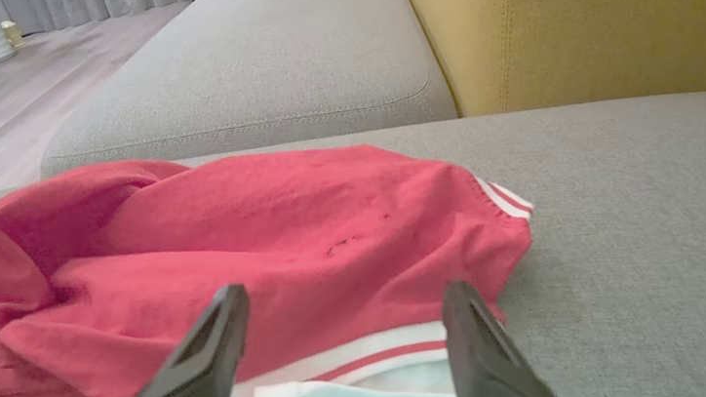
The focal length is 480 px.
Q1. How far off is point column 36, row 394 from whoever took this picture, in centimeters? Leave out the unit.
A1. 16.4

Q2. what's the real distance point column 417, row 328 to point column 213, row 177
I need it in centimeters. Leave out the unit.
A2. 11.8

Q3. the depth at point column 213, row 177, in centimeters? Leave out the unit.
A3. 22.9

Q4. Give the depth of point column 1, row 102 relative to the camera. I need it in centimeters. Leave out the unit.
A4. 222.8

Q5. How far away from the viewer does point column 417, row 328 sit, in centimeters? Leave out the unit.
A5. 19.5

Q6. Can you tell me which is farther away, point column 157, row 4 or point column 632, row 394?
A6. point column 157, row 4

